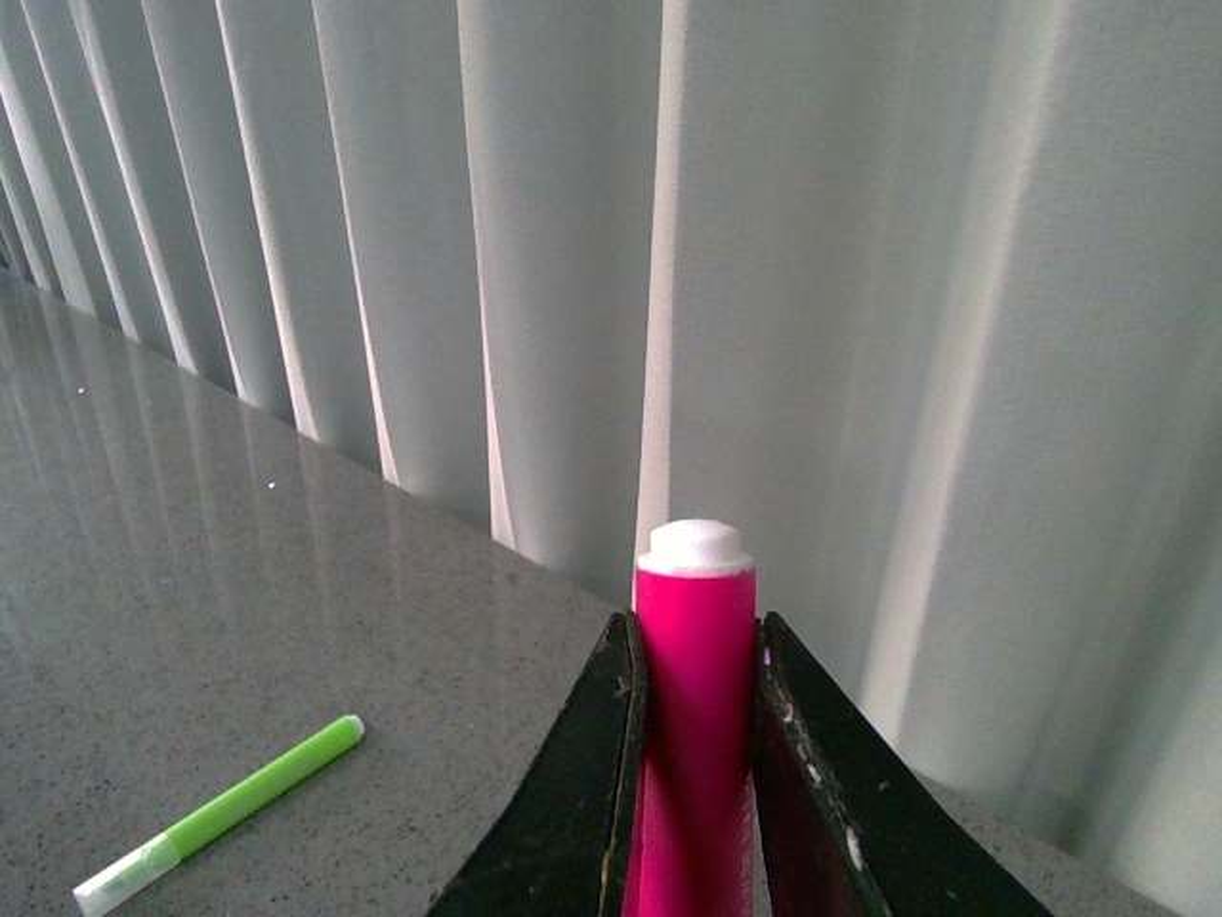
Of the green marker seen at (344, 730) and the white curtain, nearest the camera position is the green marker.
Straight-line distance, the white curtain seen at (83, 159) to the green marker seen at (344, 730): 32.8 inches.
